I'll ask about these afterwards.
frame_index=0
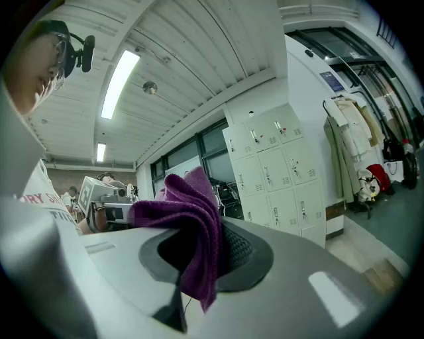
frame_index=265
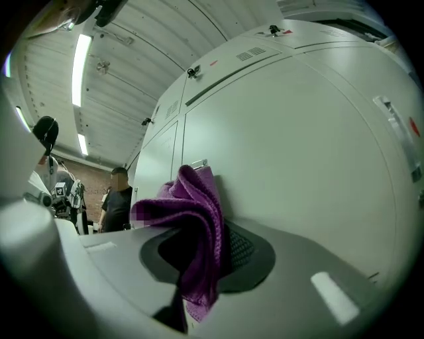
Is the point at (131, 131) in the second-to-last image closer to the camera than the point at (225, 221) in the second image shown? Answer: No
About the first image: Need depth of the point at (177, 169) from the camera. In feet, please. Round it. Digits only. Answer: 10
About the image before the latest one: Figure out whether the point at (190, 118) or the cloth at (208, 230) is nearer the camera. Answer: cloth at (208, 230)
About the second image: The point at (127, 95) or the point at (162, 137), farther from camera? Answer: point at (127, 95)
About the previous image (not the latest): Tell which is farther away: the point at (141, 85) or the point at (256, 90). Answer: point at (256, 90)
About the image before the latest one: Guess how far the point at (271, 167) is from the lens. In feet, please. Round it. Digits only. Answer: 3
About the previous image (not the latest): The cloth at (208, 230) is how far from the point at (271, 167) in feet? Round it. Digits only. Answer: 4
